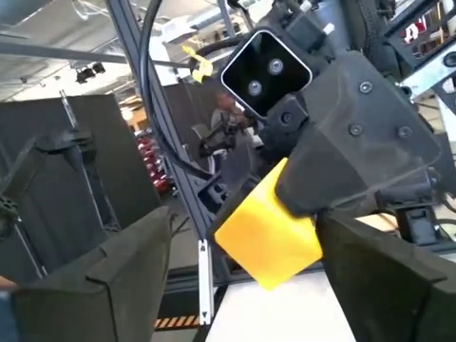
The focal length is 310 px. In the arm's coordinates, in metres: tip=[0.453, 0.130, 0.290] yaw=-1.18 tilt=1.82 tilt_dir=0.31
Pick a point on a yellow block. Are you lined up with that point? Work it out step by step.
Yellow block: pixel (270, 233)
Where the gripper would land if lowered straight down: (261, 278)
Error right in the picture ≈ 0.008 m
Error up in the picture ≈ -0.003 m
Picture right, in the arm's axes = (cos(yaw), sin(yaw)) = (cos(-1.18), sin(-1.18)) = (0.381, -0.925)
Picture up, in the arm's axes = (-sin(yaw), cos(yaw)) = (0.925, 0.381)
Move = error right × picture right + error up × picture up = 0.008 × (0.381, -0.925) + (-0.003) × (0.925, 0.381) = (0.000, -0.009) m
Goal = tip + move = (0.453, 0.130) + (0.000, -0.009) = (0.453, 0.121) m
Length of the move = √(0.000² + (-0.009)²) = 0.009 m
Lined up (within 0.02 m)? 0.009 < 0.02, so yes
